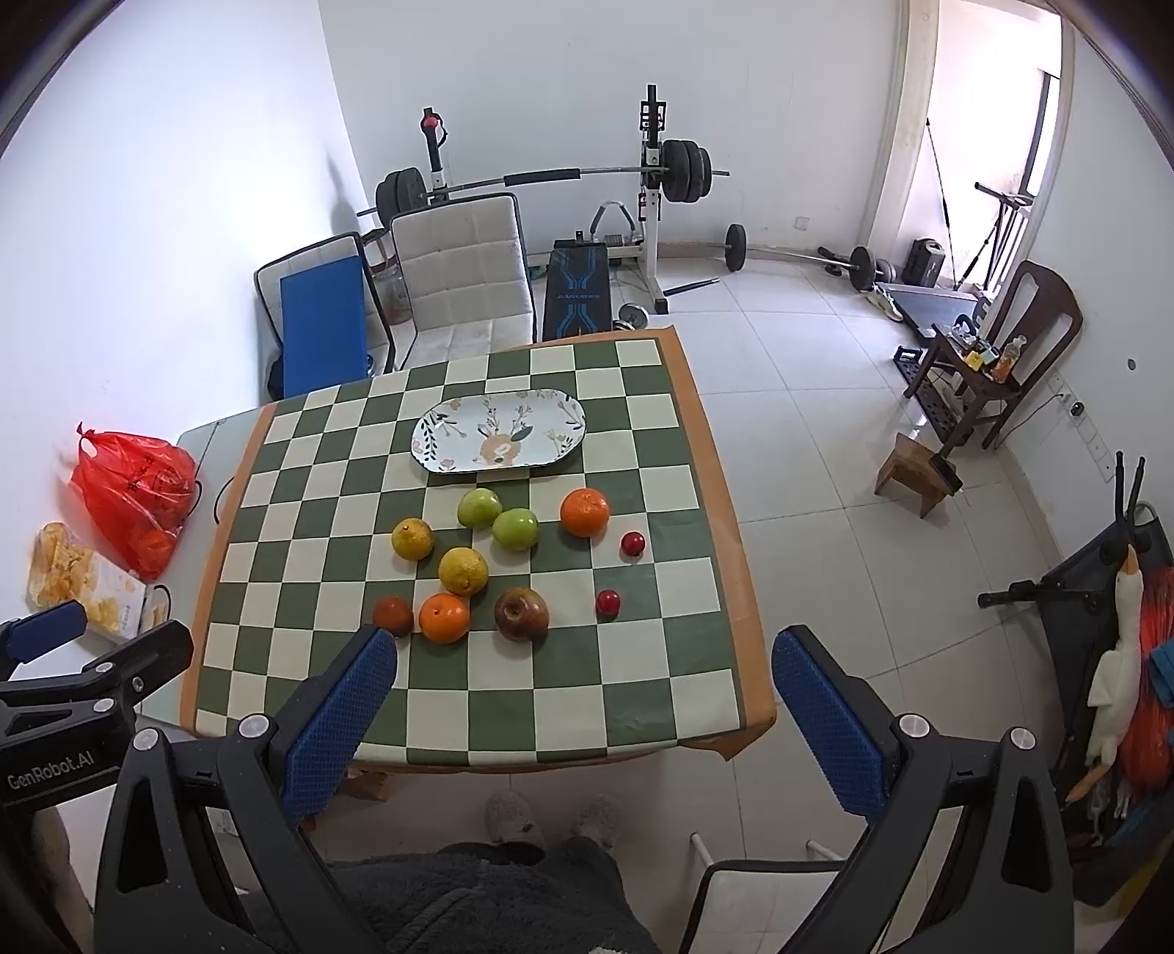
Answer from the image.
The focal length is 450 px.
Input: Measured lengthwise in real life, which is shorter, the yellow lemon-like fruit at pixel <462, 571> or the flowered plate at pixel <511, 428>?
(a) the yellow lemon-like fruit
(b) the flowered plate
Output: a
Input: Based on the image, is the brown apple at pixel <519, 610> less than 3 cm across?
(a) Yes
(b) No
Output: b
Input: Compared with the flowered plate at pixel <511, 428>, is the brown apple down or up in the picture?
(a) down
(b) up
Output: a
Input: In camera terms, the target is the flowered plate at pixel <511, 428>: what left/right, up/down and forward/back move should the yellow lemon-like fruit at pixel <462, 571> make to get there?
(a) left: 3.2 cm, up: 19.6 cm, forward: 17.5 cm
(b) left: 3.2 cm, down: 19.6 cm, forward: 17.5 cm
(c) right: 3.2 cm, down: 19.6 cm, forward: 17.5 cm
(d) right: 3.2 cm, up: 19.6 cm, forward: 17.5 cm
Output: d
